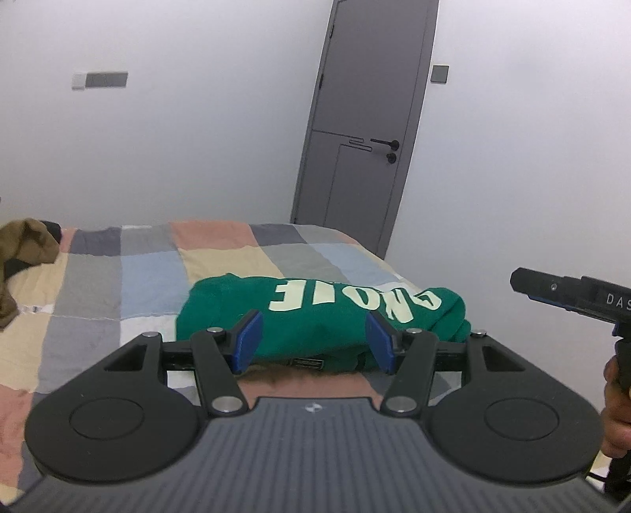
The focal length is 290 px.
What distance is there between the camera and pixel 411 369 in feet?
0.25

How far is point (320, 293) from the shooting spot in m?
0.49

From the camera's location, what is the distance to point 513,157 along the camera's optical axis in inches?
34.63

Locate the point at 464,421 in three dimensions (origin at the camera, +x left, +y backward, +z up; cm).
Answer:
(-3.2, -5.0, -3.6)

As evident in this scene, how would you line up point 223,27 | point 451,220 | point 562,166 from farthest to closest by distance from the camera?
point 223,27, point 451,220, point 562,166

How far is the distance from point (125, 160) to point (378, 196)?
152.1 centimetres

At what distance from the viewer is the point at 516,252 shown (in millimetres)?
904

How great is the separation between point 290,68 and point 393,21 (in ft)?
2.62

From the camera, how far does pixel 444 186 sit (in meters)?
1.17

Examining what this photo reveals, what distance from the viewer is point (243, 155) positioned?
1886mm

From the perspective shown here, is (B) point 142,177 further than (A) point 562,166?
Yes

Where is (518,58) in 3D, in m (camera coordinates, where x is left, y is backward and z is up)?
(-0.796, -0.762, 0.749)

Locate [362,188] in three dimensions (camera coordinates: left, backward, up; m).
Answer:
(-0.263, -1.613, 0.345)

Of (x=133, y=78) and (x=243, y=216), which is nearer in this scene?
(x=133, y=78)

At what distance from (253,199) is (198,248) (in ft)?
4.23

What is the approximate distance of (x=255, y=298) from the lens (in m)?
0.48

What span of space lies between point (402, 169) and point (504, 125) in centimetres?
57.2

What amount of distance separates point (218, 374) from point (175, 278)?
0.67m

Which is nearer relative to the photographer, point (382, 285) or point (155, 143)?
point (382, 285)

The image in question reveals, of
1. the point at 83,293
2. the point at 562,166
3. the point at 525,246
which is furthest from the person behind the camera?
the point at 525,246

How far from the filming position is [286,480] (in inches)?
1.56

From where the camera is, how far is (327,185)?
1889mm

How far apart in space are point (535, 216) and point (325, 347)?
35.77 inches
